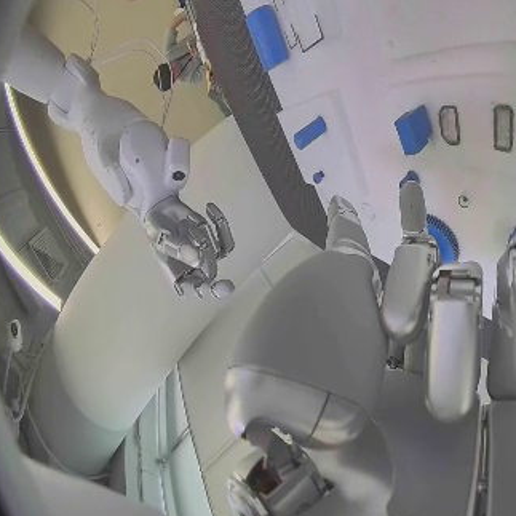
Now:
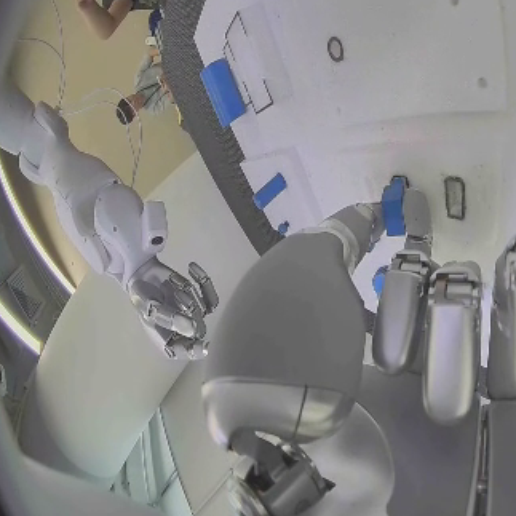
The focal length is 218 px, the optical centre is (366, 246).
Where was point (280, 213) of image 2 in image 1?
[316, 159]
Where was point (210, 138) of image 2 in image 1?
[245, 92]
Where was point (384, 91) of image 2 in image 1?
[438, 22]
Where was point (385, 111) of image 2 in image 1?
[438, 41]
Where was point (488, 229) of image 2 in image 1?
out of view
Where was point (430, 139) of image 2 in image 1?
[481, 69]
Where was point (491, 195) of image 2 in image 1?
out of view
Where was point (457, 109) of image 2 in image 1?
[508, 38]
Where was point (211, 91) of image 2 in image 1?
[256, 34]
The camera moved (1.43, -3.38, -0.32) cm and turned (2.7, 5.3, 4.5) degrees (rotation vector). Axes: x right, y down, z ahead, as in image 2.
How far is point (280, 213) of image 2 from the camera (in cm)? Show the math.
Match in image 1: (316, 159)
Lens distortion: too large to triangulate
Depth: about 27.1 cm
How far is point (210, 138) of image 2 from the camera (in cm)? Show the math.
Match in image 1: (245, 92)
Lens distortion: too large to triangulate
Depth: about 30.6 cm
